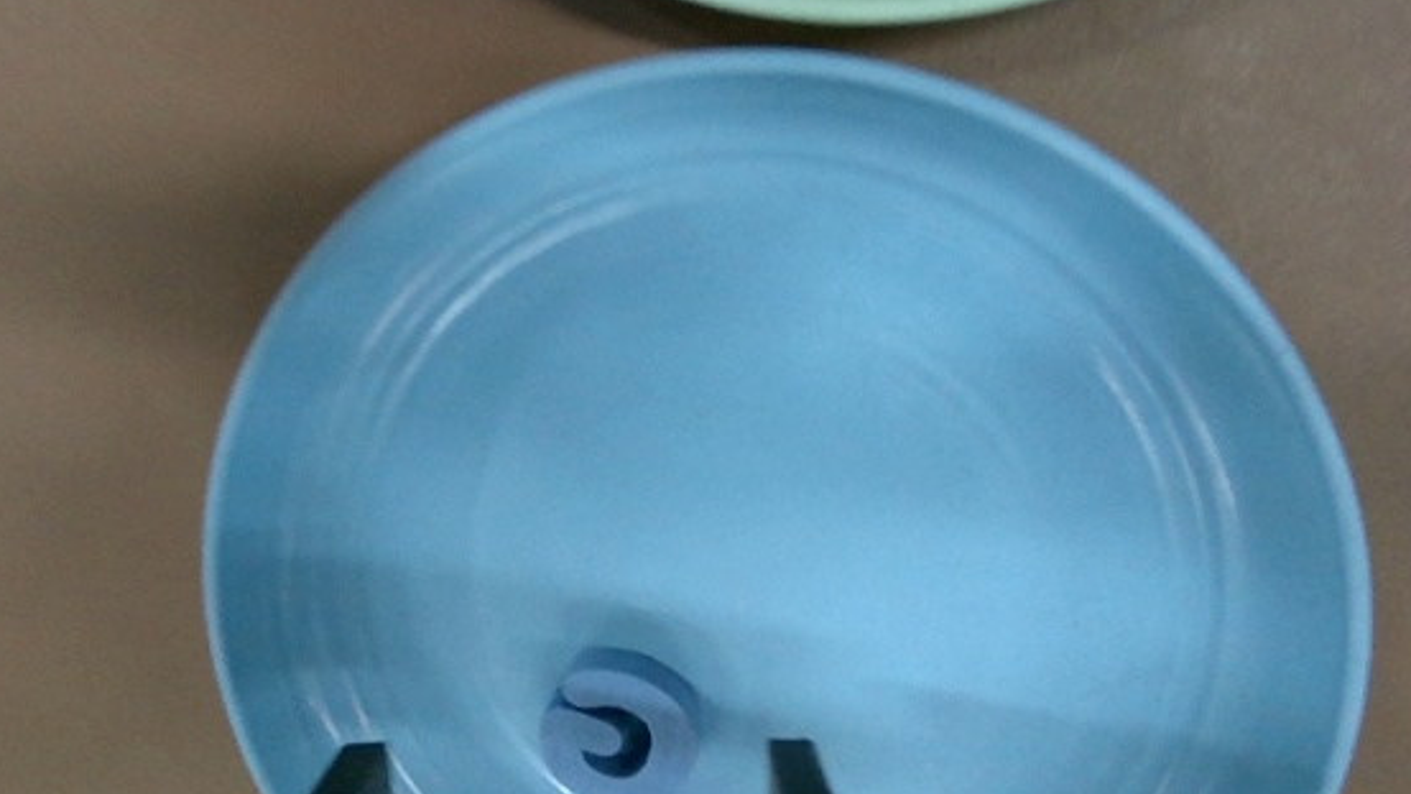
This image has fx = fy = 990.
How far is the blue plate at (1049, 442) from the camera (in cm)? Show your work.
Physical span ≈ 19.6 cm
Edge pixels: (208, 598), (1348, 467)
Apparent span = √((1348 − 208)² + (598 − 467)²) = 1148 px
Distance = focal length × physical span ÷ apparent span = 990 × 19.6 ÷ 1148 = 16.9 cm
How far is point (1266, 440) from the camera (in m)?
0.159
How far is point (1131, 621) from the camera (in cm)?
18.5
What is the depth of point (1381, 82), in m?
0.159
